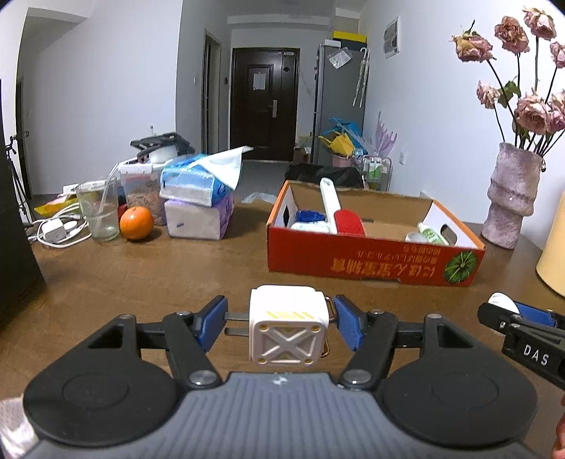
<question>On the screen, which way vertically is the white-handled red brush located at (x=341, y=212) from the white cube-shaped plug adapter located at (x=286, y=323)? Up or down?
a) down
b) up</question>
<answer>b</answer>
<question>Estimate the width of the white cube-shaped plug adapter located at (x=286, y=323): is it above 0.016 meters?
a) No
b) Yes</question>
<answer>b</answer>
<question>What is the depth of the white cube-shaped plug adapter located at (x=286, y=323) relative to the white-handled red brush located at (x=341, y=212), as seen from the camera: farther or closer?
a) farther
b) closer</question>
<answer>b</answer>
